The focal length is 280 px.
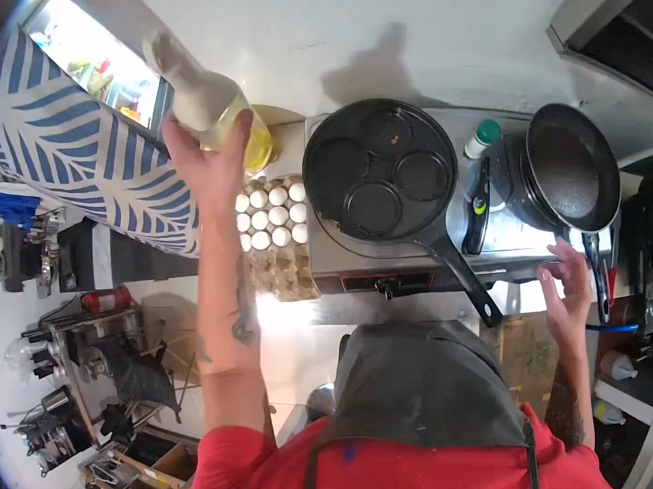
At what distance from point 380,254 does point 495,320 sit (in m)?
0.227

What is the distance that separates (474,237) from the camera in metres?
0.456

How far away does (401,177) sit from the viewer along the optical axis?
1.526 ft

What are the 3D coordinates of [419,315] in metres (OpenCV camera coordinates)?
(0.228, 0.177, 0.644)

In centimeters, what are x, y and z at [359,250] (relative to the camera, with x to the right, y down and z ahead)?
(5.7, 1.1, 48.2)

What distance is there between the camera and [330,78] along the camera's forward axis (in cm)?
51.8

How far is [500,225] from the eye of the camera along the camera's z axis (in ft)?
1.502

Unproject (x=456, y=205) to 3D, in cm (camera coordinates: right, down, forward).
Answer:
(24.3, -7.7, 48.0)

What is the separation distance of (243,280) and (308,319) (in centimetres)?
108.3

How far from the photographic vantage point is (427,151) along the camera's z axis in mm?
461

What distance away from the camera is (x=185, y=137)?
0.821 ft

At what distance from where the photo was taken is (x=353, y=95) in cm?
58.1

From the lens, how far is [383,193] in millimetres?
469

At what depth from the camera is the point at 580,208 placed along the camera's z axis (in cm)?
40.1
